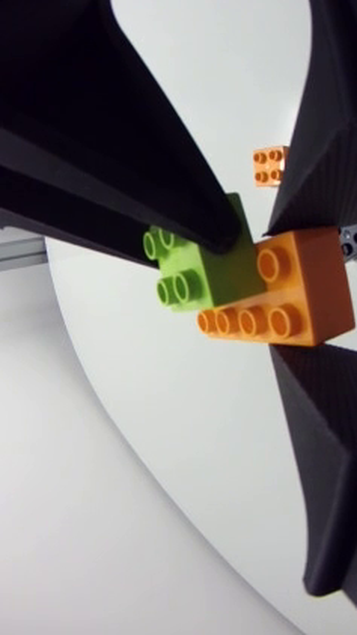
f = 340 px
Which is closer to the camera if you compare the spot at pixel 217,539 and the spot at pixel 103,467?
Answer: The spot at pixel 217,539
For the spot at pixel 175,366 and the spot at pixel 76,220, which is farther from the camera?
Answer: The spot at pixel 175,366
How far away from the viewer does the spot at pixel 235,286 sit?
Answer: 0.10 meters
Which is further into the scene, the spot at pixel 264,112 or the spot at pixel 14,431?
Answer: The spot at pixel 14,431
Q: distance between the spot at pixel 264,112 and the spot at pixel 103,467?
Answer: 0.68 meters
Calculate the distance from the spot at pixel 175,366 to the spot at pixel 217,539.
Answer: 0.34 meters
